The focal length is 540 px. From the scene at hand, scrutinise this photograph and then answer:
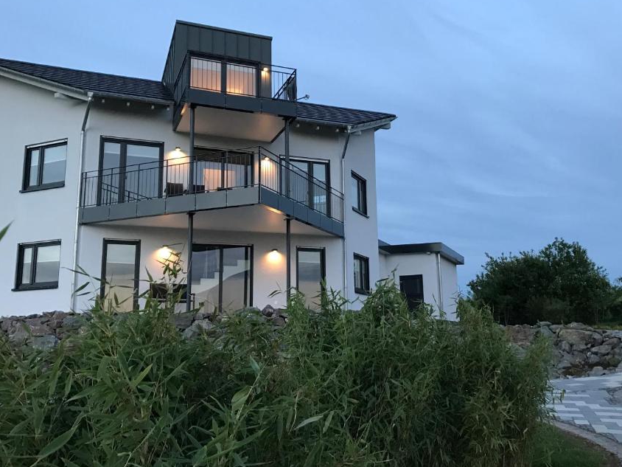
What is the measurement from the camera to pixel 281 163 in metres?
15.5

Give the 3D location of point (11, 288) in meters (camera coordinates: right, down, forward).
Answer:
(-7.79, 1.42, 14.42)

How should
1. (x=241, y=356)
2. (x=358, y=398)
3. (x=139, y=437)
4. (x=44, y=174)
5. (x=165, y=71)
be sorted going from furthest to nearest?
(x=165, y=71) → (x=44, y=174) → (x=358, y=398) → (x=241, y=356) → (x=139, y=437)

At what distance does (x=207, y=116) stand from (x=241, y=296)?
5.19 m

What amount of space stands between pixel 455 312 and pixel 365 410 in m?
2.06

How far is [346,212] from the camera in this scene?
17.2 meters

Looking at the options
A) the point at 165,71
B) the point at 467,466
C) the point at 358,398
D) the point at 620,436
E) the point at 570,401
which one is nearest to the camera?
the point at 358,398

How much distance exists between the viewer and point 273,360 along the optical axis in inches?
116

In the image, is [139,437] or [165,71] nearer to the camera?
[139,437]

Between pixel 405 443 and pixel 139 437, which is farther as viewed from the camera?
pixel 405 443

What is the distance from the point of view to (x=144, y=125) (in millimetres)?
15405

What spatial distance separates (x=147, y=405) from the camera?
1.80 meters

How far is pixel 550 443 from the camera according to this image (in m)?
5.90

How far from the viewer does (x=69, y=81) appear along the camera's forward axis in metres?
14.9

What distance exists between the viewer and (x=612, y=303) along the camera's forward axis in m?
28.2

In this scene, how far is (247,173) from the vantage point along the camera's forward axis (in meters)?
16.3

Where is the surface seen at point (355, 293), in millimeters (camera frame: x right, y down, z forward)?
(1417, 1889, 17192)

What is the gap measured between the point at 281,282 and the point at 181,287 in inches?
532

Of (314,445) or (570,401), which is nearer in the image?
(314,445)

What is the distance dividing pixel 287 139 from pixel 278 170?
89cm

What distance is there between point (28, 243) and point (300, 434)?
47.2ft

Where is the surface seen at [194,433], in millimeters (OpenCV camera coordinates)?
(-442, 757, 2086)

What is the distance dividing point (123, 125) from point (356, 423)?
1364cm
